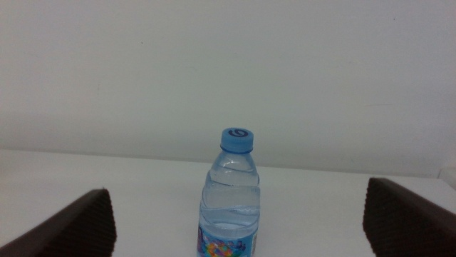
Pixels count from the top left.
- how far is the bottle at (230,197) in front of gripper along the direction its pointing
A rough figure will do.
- 20 centimetres
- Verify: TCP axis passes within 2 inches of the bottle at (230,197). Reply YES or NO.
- NO
